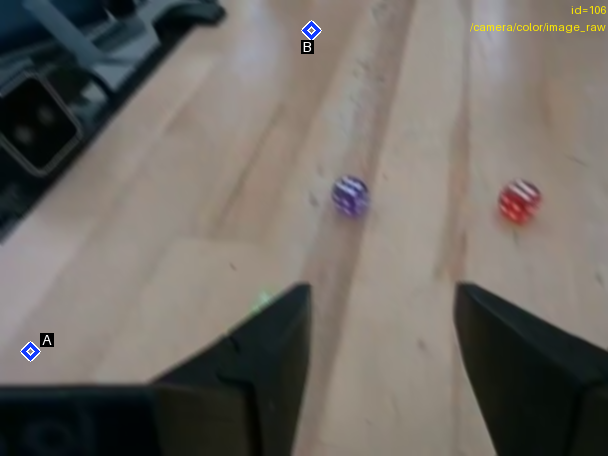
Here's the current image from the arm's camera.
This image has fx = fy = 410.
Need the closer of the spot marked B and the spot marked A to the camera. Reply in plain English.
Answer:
the spot marked A
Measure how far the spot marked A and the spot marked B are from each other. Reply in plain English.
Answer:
approx 0.286 meters
